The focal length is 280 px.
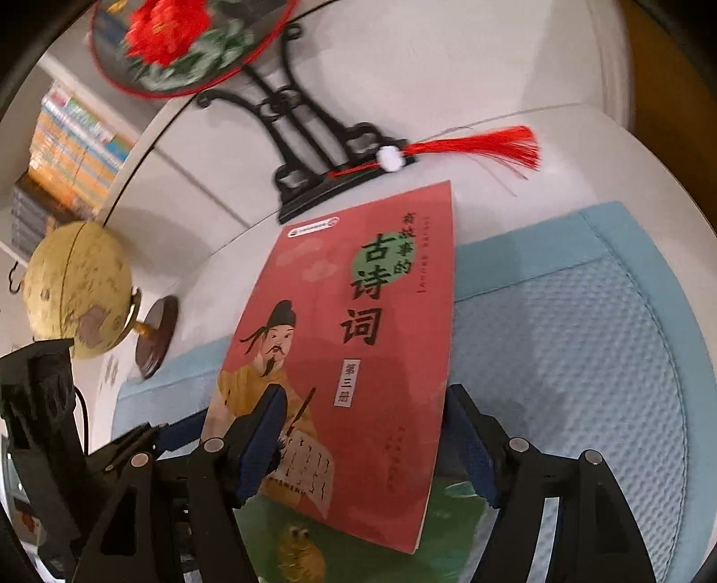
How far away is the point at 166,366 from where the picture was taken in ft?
0.99

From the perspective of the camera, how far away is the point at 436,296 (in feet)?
0.46

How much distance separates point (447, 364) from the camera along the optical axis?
0.12m

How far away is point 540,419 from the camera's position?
0.347ft

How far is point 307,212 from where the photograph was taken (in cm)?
26.7

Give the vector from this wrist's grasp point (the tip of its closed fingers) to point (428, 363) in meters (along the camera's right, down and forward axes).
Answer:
(0.030, -0.015, -0.004)

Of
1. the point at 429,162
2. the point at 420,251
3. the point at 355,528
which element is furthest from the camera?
the point at 429,162

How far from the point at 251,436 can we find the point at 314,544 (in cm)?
10.2

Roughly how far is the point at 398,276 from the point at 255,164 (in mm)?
199

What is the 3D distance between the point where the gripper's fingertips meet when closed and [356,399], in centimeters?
0.6

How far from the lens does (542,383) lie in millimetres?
112

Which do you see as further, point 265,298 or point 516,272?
point 265,298

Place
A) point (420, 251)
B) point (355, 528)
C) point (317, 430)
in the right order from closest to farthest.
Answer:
point (355, 528), point (317, 430), point (420, 251)

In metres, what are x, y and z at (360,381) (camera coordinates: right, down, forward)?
(0.000, 0.032, 0.136)

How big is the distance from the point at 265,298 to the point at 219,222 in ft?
0.57

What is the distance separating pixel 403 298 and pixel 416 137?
172 mm

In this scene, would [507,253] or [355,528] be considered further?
[507,253]

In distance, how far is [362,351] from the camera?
143 mm

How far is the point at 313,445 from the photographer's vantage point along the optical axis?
0.13 metres

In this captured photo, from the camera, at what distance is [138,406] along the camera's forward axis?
30.7 centimetres

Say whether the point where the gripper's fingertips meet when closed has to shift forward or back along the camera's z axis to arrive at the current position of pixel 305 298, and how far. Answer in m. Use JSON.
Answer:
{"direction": "forward", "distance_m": 0.052}

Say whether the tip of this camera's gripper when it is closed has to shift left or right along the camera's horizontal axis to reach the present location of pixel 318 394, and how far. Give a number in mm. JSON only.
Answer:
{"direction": "left", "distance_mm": 24}

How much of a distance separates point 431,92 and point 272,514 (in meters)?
0.34

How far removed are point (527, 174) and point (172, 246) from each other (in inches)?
16.69

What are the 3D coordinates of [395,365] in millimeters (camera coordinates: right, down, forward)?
(16, 23, 132)

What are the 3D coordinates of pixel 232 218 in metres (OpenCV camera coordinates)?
(-0.156, -0.120, 0.293)
